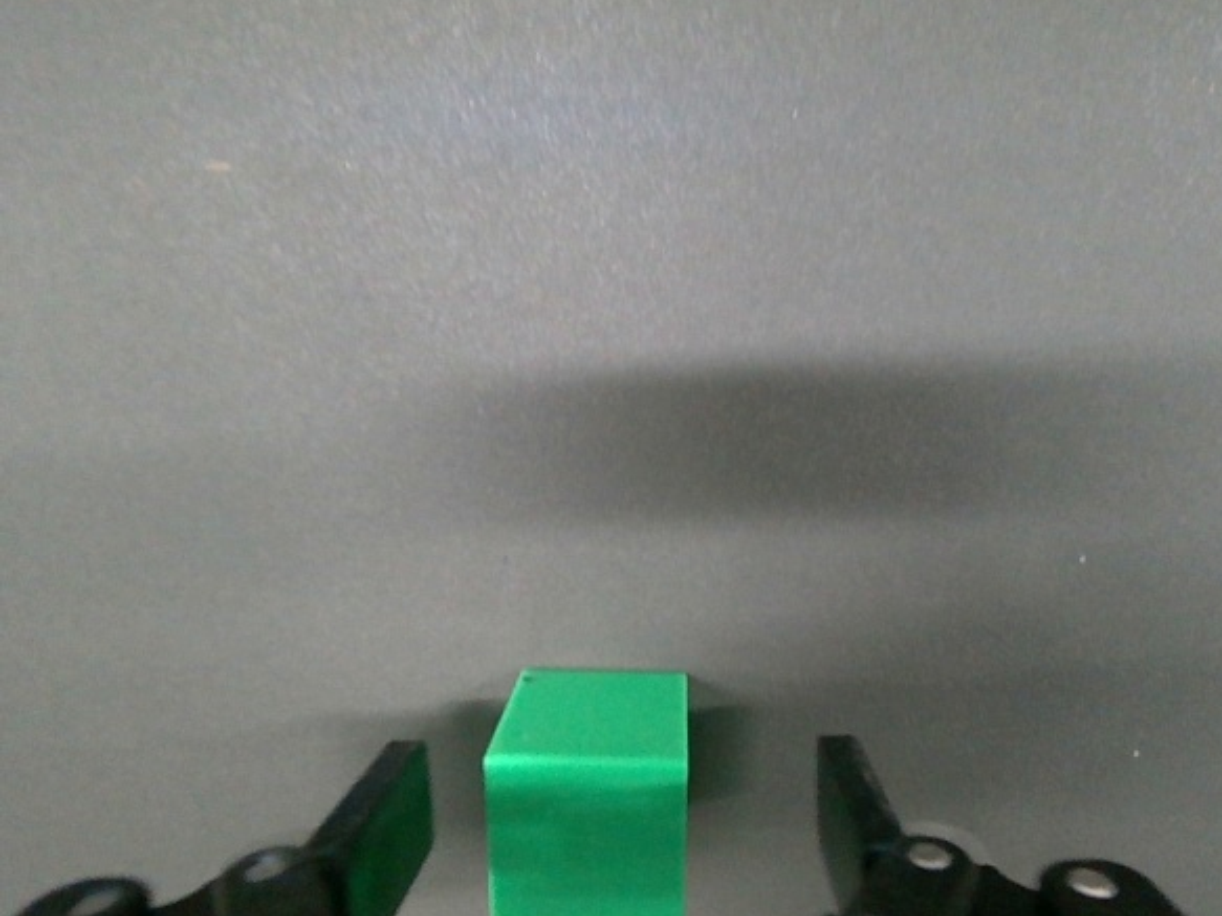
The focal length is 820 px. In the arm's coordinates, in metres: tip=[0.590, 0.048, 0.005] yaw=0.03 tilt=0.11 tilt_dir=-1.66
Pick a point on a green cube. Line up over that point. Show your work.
Green cube: pixel (587, 801)
Going straight down, the gripper lands at: (626, 804)
Offset right in the picture ≈ -0.005 m
Offset up in the picture ≈ 0.014 m
Picture right, in the arm's axes = (cos(yaw), sin(yaw)) = (cos(0.03), sin(0.03)) = (1.000, 0.030)
Picture up, in the arm's axes = (-sin(yaw), cos(yaw)) = (-0.030, 1.000)
Move = offset right * picture right + offset up * picture up = -0.005 * (1.000, 0.030) + 0.014 * (-0.030, 1.000) = (-0.005, 0.014) m
Target = tip + move = (0.590, 0.048) + (-0.005, 0.014) = (0.585, 0.062) m
Length of the move = sqrt((-0.005)^2 + 0.014^2) = 0.015 m
Lined up already (within 0.02 m)? 0.015 < 0.02, so yes
